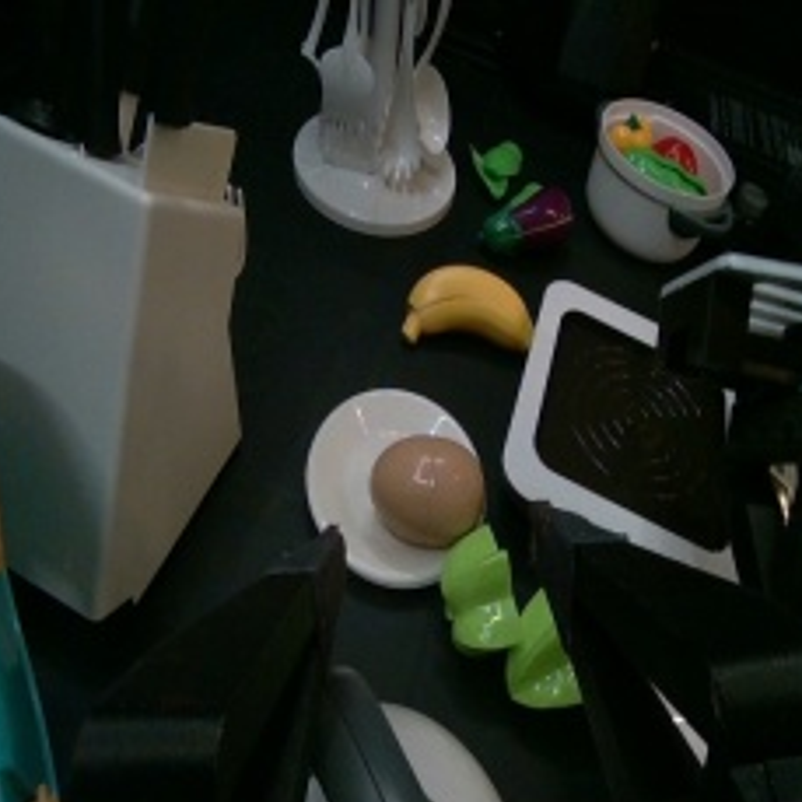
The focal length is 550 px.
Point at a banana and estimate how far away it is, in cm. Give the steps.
Position in the image: (450, 295)
Edge pixels: (409, 302), (528, 310)
Apparent size = √((528 − 409)² + (310 − 302)²) = 119 px
Physical size ≈ 8.2 cm
Depth = focal length × physical size / apparent size = 550 × 8.2 / 119 = 37.9 cm
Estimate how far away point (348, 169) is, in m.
0.443
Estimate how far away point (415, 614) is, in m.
0.286
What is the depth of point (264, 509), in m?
0.302
